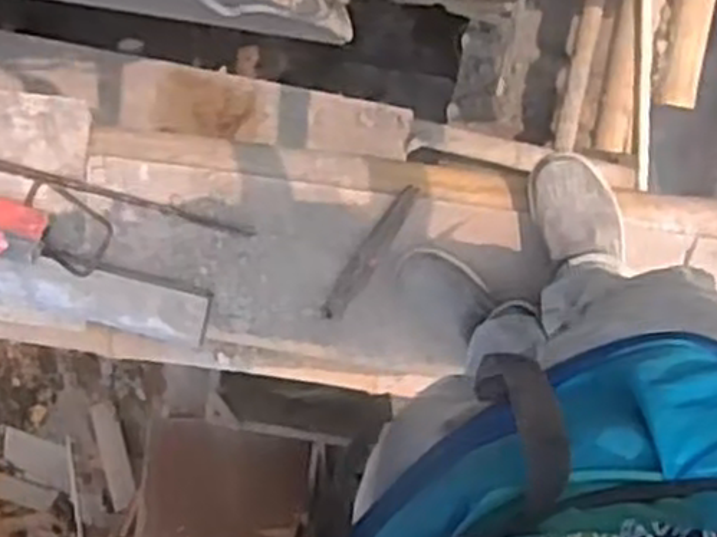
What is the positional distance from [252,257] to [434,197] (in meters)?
0.27

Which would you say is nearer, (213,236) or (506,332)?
(506,332)

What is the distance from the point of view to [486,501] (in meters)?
0.47

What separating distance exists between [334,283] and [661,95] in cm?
136.1

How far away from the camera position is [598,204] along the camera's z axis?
1.32m

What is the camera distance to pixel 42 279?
4.940ft

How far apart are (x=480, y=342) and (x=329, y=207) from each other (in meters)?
0.28

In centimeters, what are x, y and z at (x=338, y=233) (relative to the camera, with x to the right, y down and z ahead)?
(-2.7, -4.8, 142.2)

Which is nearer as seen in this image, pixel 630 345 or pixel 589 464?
pixel 589 464

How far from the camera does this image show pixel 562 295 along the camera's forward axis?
1.27m

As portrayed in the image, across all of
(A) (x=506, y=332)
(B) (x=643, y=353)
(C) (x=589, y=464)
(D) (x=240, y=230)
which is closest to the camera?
(C) (x=589, y=464)

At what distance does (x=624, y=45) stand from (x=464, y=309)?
4.295 ft

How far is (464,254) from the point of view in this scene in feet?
4.57

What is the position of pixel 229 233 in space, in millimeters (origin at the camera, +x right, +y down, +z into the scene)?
(-180, -49, 1450)

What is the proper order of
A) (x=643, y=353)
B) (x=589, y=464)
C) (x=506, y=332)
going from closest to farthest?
(x=589, y=464) → (x=643, y=353) → (x=506, y=332)

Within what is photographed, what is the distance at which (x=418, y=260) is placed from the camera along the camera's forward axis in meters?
1.41

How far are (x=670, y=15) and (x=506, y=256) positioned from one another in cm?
129.0

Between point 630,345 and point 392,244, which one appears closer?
point 630,345

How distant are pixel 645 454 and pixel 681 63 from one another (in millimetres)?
2159

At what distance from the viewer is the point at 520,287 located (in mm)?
1384

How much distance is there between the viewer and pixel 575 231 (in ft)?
4.36

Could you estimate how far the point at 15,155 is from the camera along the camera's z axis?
4.876 feet

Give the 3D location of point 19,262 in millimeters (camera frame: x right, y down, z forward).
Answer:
(-486, -9, 1497)
